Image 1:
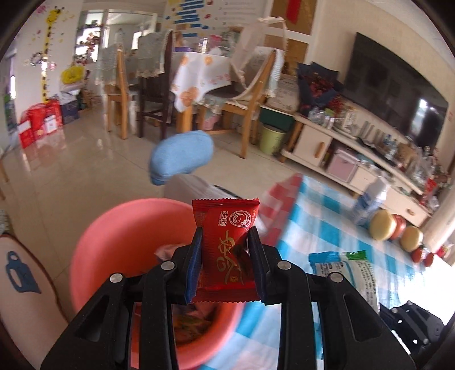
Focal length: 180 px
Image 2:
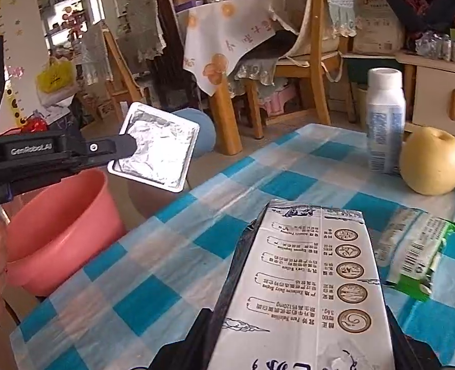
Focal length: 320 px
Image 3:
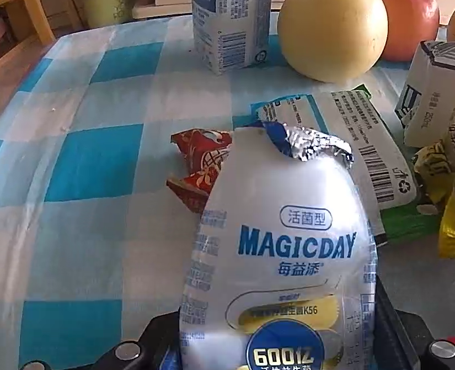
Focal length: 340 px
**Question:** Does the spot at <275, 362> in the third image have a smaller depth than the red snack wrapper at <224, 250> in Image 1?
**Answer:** Yes

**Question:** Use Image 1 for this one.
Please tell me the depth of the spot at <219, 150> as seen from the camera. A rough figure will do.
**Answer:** Roughly 1460 mm

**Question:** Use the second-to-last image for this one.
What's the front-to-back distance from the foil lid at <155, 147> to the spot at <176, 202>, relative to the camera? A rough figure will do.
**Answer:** Roughly 169 mm

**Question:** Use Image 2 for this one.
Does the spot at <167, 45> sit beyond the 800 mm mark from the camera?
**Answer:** Yes

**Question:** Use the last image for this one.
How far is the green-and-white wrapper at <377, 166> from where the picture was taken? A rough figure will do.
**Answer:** Roughly 136 mm

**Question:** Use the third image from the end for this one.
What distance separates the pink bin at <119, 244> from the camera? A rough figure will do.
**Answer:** Roughly 219 mm

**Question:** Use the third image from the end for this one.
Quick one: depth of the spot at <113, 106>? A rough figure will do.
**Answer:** Roughly 1446 mm

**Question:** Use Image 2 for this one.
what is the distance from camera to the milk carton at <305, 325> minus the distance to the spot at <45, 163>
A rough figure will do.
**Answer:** Roughly -74 mm

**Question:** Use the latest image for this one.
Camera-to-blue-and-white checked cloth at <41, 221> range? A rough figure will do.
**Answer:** Roughly 165 mm

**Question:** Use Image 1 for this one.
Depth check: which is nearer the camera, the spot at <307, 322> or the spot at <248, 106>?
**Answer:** The spot at <307, 322>

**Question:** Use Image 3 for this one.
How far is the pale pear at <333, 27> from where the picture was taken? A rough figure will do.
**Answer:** Roughly 187 mm

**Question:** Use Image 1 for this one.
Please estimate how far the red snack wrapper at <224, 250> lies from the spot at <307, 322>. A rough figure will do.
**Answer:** Roughly 71 mm

